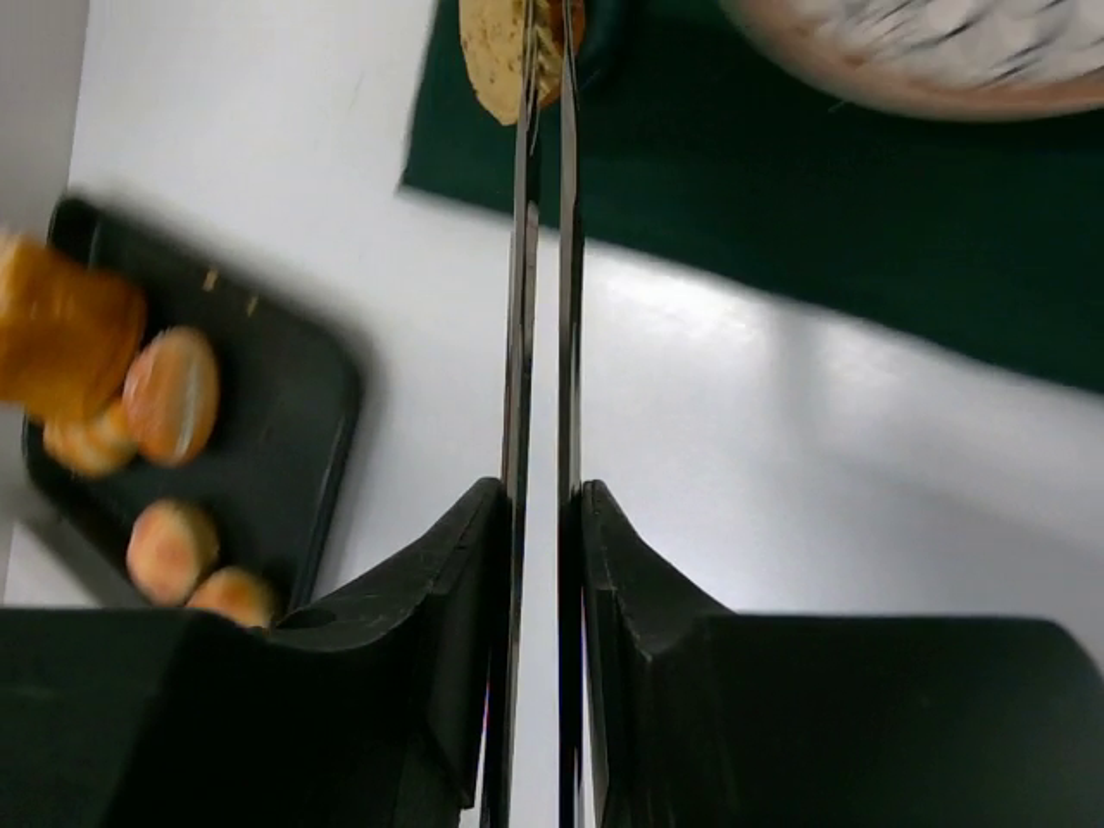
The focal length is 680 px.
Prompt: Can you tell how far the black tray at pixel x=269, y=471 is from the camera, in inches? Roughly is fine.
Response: 16 inches

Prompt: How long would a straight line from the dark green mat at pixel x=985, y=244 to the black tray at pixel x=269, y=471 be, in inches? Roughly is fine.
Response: 15 inches

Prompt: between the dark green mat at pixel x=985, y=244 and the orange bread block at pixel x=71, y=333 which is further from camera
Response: The orange bread block

